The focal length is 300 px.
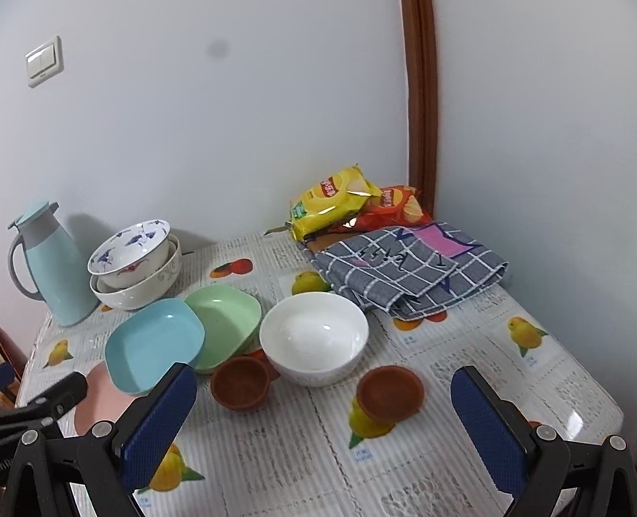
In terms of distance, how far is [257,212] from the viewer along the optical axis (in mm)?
651

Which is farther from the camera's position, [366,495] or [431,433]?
[431,433]

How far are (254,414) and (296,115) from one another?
1.814ft

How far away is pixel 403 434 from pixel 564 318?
1.310 feet

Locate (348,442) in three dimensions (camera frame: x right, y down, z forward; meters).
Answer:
(0.030, 0.187, 0.264)

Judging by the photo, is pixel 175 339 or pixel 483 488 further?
pixel 175 339

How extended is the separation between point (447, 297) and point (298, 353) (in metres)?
0.23

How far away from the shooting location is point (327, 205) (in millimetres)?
552

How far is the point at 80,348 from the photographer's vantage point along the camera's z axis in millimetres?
387

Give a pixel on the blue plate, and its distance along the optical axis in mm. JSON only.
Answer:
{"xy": [152, 346], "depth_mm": 349}

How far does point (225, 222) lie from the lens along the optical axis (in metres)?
0.63

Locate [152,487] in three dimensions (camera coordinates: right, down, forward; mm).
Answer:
(-183, 241, 215)

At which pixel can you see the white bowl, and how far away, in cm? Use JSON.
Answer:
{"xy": [313, 335], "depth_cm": 37.5}

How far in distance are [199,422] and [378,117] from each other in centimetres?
68.6

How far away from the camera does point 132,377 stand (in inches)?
12.08

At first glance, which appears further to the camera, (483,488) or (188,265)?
(188,265)

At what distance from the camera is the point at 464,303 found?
410mm

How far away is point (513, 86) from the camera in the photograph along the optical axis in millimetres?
388

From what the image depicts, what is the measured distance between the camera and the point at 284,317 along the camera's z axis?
364 millimetres
